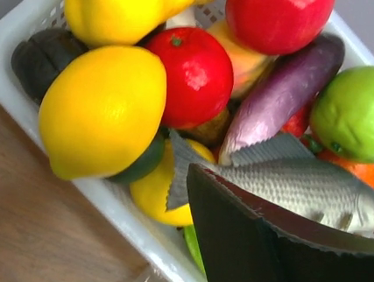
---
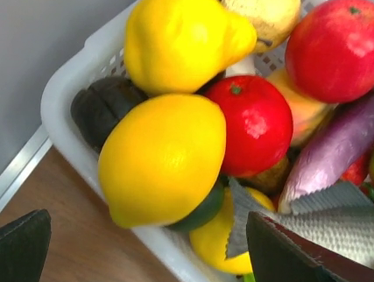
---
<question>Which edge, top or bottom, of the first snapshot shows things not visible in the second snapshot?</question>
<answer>bottom</answer>
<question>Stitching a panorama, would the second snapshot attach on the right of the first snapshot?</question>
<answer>no</answer>
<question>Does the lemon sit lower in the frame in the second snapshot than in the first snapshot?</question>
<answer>yes</answer>
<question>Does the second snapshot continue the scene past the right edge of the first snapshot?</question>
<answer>no</answer>
